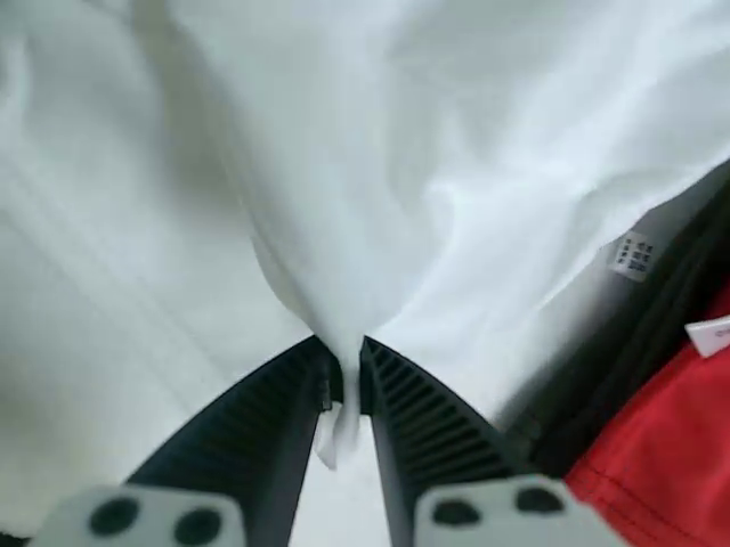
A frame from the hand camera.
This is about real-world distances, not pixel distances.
A straight line from the spot at (407, 239) to the spot at (502, 345) would be 1.9 inches long.
A straight line from the spot at (196, 487) to the spot at (395, 401) would be 1.6 inches long.
A straight line from the spot at (469, 320) to the spot at (228, 405) would be 3.1 inches long.
